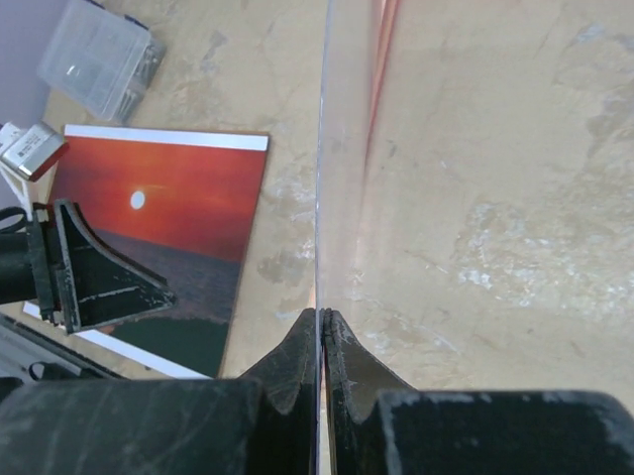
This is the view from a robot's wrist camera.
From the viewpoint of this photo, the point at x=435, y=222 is 40.7 cm away.
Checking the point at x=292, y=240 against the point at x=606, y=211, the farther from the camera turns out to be the point at x=292, y=240.
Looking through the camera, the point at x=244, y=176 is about 51.4 cm away.
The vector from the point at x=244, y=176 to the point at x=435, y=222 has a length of 22.9 cm.
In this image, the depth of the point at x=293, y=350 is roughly 10.1 cm.
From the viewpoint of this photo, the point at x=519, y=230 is 37.2 cm away.
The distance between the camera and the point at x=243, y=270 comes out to 50.1 cm.
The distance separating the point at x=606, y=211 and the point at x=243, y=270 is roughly 35.7 cm.
